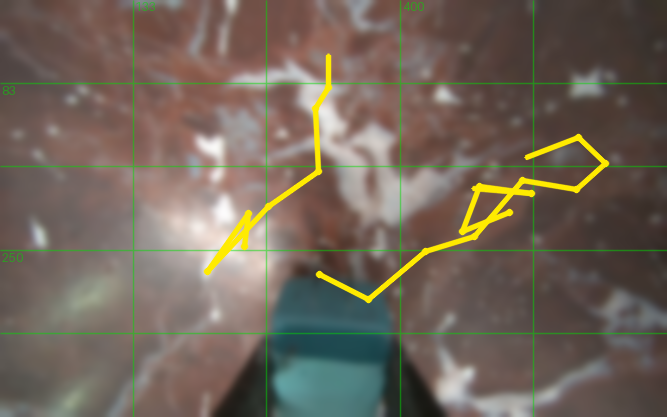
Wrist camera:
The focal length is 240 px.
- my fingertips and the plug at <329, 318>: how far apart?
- 2.3 centimeters
